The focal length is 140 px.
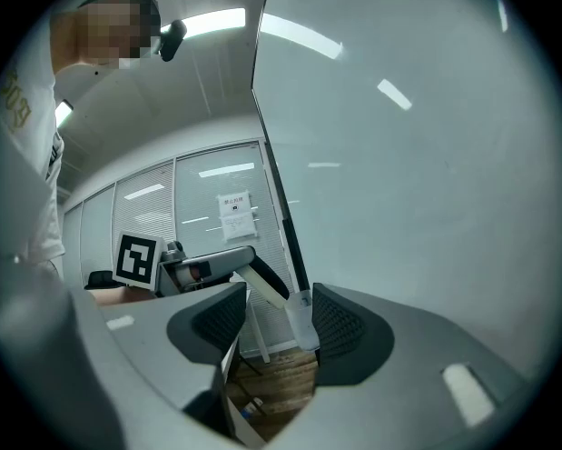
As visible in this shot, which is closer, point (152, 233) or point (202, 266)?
point (202, 266)

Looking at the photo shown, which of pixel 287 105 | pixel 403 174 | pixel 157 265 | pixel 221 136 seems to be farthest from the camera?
pixel 221 136

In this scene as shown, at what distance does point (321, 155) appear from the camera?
0.528ft

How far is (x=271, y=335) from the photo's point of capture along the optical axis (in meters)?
1.142

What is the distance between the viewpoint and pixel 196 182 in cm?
127.7

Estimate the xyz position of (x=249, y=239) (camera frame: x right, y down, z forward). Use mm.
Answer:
(-297, 137, 1263)

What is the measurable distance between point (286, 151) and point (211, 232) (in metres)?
1.201

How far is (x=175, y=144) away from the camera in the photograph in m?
1.308

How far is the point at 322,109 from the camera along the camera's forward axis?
130 millimetres

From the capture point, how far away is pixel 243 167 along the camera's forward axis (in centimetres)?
137.1

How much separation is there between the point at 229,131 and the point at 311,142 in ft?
5.715

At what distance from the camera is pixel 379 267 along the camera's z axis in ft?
0.375

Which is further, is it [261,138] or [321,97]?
[261,138]

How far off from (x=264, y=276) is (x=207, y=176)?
57.54 inches

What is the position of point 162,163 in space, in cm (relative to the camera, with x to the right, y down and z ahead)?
(-143.6, -73.7, 125.1)

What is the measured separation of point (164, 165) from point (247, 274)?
1887 mm

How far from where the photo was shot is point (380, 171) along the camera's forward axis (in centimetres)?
9.4

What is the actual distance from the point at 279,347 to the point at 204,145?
2331mm

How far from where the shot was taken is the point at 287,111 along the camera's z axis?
20.8cm

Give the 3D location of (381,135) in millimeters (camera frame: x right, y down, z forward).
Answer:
(80, -69, 82)

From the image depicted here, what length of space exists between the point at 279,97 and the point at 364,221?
289mm

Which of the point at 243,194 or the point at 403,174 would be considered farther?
the point at 243,194

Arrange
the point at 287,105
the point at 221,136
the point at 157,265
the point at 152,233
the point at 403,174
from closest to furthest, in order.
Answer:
the point at 403,174, the point at 157,265, the point at 287,105, the point at 152,233, the point at 221,136
